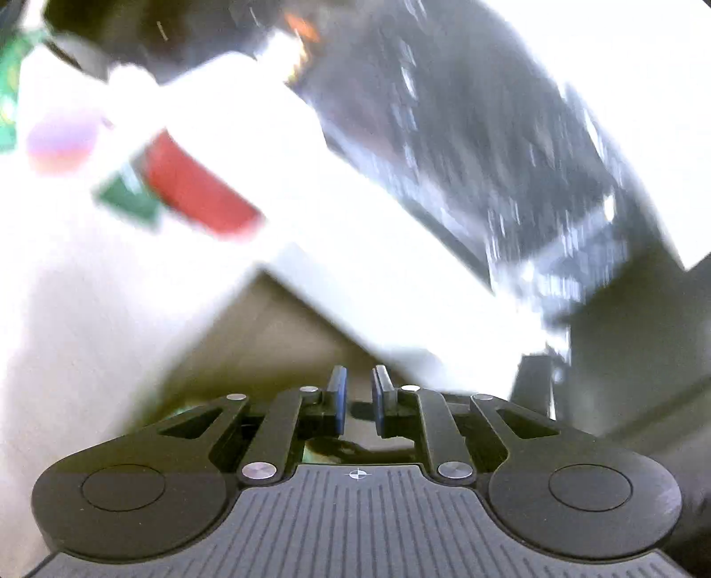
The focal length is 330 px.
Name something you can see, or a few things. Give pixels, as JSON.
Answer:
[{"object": "white desk", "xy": [337, 248]}]

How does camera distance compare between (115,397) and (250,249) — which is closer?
(115,397)

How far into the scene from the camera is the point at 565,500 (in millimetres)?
45

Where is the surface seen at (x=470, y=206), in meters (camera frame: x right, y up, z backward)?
(0.139, 0.107, -0.380)

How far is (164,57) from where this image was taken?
21.6cm

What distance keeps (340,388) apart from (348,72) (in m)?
0.36

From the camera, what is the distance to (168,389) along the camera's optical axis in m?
0.17

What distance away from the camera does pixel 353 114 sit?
0.36m

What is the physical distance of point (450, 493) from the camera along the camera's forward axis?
5.4 centimetres

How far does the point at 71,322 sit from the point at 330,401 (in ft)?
0.53

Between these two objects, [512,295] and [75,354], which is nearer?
[75,354]

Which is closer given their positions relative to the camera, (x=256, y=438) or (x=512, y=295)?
(x=256, y=438)

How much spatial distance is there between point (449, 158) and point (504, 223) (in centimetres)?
10.5

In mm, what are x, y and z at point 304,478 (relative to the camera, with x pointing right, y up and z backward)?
(-11, -38, -60)

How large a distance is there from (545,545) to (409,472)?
0.108ft

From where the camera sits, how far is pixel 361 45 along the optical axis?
304 mm

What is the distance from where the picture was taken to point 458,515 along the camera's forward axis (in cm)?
4.8

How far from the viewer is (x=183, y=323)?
191 mm
